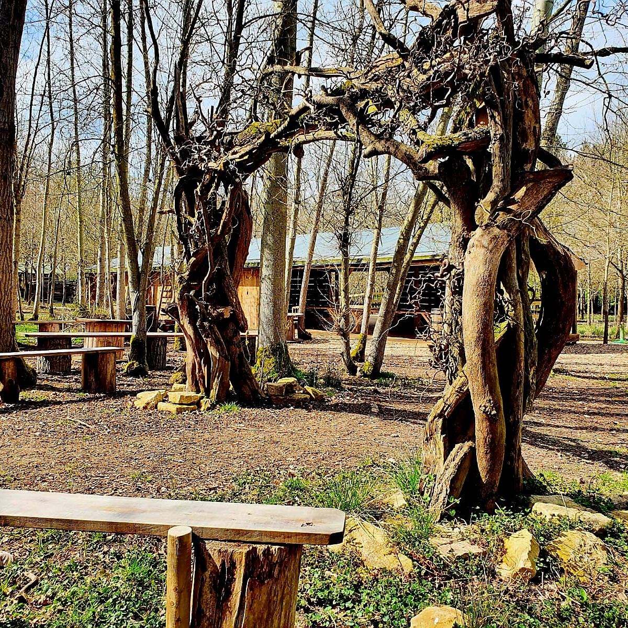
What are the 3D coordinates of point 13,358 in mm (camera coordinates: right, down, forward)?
(-4035, 601, 6855)

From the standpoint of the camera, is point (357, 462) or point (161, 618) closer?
point (161, 618)

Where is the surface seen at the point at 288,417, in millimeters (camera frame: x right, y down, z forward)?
(-327, 1333, 6586)

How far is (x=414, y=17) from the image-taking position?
6.41 metres

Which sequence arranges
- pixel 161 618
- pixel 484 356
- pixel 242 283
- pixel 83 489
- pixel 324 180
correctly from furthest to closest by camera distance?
1. pixel 242 283
2. pixel 324 180
3. pixel 83 489
4. pixel 484 356
5. pixel 161 618

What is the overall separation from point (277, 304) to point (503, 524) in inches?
230

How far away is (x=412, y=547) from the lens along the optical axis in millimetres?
3033

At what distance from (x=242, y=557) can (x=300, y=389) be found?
599 centimetres

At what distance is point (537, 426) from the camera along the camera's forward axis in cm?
661

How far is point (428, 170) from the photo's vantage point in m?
3.62

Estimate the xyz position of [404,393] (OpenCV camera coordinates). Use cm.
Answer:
(153, 135, 867)

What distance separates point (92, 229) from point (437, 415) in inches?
1079

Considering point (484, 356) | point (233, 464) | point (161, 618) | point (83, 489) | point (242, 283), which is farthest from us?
point (242, 283)

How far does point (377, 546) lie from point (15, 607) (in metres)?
1.90

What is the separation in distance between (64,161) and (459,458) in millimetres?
12690

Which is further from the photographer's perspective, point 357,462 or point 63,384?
point 63,384

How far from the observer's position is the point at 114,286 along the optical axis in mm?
26000

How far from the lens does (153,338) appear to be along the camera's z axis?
32.2ft

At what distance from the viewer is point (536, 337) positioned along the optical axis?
3.74 meters

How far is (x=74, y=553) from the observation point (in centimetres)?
296

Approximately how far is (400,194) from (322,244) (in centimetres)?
971

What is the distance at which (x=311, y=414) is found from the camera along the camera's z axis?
6.84 m
